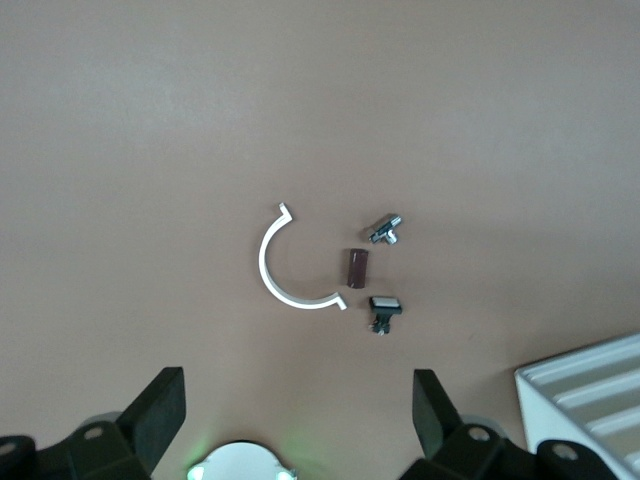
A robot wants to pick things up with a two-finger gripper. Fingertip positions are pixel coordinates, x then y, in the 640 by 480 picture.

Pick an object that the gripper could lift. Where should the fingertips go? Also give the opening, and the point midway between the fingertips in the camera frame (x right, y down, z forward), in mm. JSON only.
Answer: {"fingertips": [[383, 290], [385, 337]], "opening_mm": 88, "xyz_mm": [104, 120, 661]}

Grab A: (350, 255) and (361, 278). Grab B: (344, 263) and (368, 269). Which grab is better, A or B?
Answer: B

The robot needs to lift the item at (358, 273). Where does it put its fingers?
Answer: [[342, 266], [369, 267]]

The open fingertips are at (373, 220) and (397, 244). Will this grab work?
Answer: Yes

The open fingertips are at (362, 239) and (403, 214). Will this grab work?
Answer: Yes

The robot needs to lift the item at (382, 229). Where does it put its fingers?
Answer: [[377, 217], [395, 246]]

